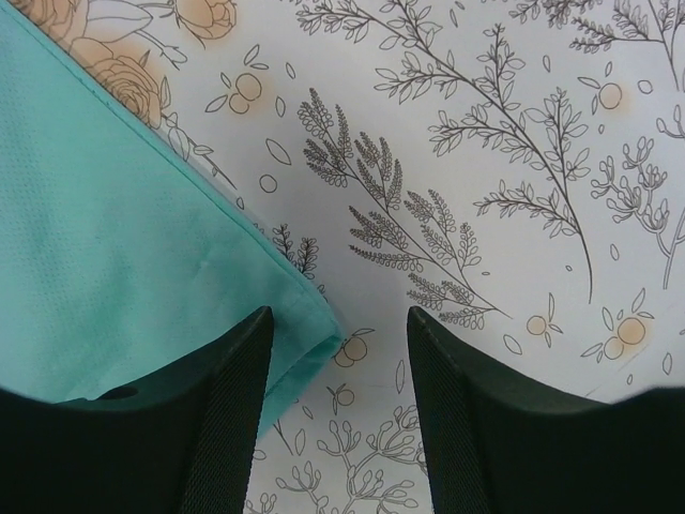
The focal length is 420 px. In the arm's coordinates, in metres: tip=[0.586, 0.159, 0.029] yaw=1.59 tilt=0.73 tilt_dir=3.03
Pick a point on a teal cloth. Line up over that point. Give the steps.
Teal cloth: pixel (132, 265)
Going straight down, the gripper lands at: (336, 310)
Error right in the image ≈ -0.072 m
Error up in the image ≈ 0.018 m
Image right, in the arm's axes = (cos(yaw), sin(yaw)) = (cos(1.59), sin(1.59)) = (-0.019, 1.000)
Image up, in the arm's axes = (-sin(yaw), cos(yaw)) = (-1.000, -0.019)
Move = error right · image right + error up · image up = -0.072 · (-0.019, 1.000) + 0.018 · (-1.000, -0.019) = (-0.017, -0.072) m
New position = tip + move = (0.586, 0.159) + (-0.017, -0.072) = (0.569, 0.087) m
Length of the move = √((-0.017)² + (-0.072)²) = 0.074 m
Already lined up (within 0.02 m)? 0.074 ≥ 0.02, so no
